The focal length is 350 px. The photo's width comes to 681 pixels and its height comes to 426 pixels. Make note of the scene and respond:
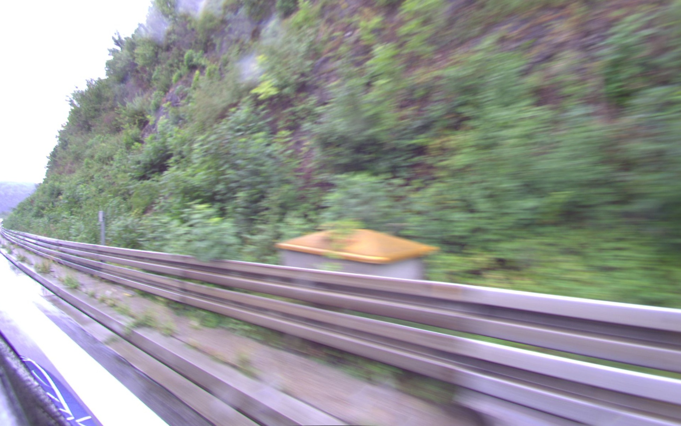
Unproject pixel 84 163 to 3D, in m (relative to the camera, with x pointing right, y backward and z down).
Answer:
(-23.13, -32.63, -4.34)

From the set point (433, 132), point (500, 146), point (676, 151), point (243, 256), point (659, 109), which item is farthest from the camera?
point (243, 256)

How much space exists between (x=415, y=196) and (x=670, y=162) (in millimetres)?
3078

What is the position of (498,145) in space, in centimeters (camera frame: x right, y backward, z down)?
(291, -631, -115)

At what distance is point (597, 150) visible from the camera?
183 inches

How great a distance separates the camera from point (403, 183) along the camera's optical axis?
6.49m

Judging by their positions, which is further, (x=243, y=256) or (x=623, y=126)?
(x=243, y=256)

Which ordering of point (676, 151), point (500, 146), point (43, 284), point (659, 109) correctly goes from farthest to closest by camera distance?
1. point (43, 284)
2. point (500, 146)
3. point (659, 109)
4. point (676, 151)

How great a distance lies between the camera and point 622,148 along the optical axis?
4631 millimetres

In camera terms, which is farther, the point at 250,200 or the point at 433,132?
the point at 250,200

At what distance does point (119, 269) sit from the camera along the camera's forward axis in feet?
27.7

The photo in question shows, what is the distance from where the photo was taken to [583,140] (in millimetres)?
4909

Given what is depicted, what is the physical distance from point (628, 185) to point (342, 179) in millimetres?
4099

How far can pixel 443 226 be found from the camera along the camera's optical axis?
502cm

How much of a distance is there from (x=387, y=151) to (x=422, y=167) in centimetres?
73

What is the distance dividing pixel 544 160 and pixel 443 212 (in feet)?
4.69

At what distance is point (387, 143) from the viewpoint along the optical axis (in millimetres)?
6760

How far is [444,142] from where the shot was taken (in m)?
6.36

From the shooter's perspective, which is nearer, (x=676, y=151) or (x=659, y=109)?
(x=676, y=151)

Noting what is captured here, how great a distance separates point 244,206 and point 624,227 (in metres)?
6.23

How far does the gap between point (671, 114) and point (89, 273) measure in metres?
10.5

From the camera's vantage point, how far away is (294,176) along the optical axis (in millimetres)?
7810

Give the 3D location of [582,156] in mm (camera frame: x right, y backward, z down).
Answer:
(3570, -5109, -775)
